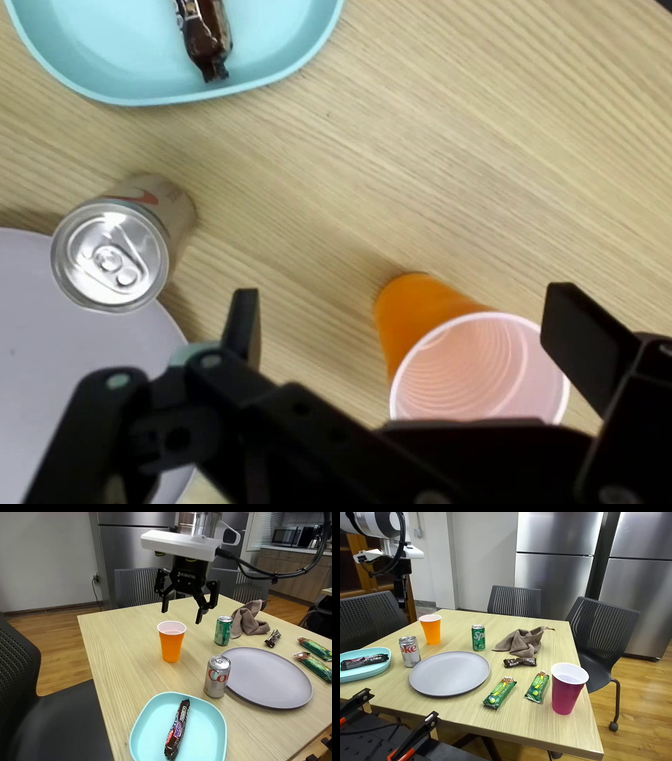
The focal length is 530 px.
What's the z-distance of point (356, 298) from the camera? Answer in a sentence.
It's roughly 37.5 centimeters from the lens.

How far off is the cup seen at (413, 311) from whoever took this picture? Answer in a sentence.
It's 30.4 centimeters away.

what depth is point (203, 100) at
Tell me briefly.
32.4 centimeters from the camera.

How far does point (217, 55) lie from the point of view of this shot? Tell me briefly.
28.9 centimeters.

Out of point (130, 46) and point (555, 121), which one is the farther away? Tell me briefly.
Point (555, 121).

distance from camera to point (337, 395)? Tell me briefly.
About 39.4 centimeters.

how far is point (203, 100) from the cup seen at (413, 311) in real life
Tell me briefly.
Around 18.1 centimeters, point to point.

